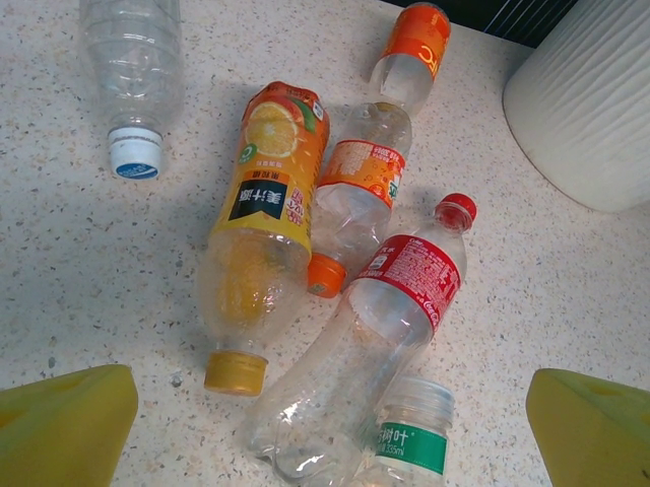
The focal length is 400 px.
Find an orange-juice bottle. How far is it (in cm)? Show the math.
Pixel: (263, 224)
Edge pixels: (213, 227), (311, 254)
Size in pixels = √((311 − 213)² + (254 − 227)²) = 102 px
Physical size ≈ 5.8 cm
Depth = focal length × physical size / size in pixels = 400 × 5.8 / 102 = 22.7 cm
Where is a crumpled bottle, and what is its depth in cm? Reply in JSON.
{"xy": [356, 192], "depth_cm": 26.7}
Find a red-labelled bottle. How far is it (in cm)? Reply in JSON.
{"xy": [401, 289], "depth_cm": 23.4}
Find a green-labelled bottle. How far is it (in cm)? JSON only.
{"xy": [405, 442], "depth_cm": 21.4}
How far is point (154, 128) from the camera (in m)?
0.250
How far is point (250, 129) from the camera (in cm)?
26.0
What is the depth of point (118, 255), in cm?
24.1
